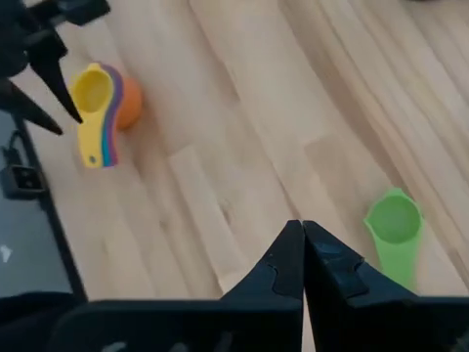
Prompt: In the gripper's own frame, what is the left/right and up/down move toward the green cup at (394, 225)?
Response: Right by 13.4 cm, then down by 13.3 cm.

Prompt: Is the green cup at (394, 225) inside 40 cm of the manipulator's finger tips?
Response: Yes.

